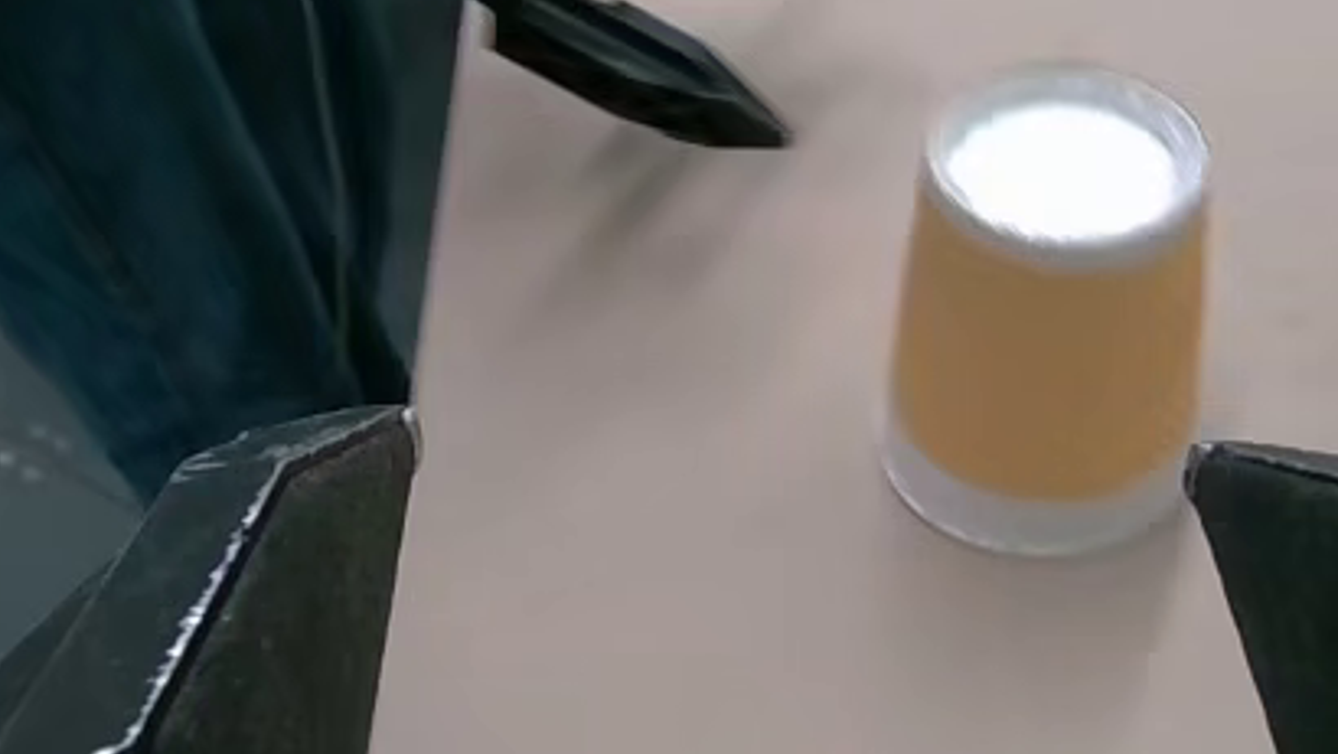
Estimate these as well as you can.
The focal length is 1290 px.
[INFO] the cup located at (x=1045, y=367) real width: 59 mm.
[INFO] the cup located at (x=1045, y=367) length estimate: 103 mm.
